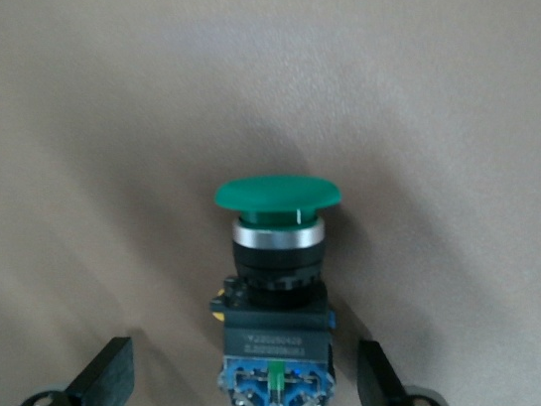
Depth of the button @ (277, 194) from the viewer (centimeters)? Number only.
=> 11.1
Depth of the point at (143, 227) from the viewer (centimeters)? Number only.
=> 14.6
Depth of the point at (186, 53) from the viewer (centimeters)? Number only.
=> 13.5
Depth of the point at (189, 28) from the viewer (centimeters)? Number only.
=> 13.4
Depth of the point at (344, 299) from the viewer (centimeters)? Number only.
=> 14.2
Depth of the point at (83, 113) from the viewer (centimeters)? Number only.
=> 14.2
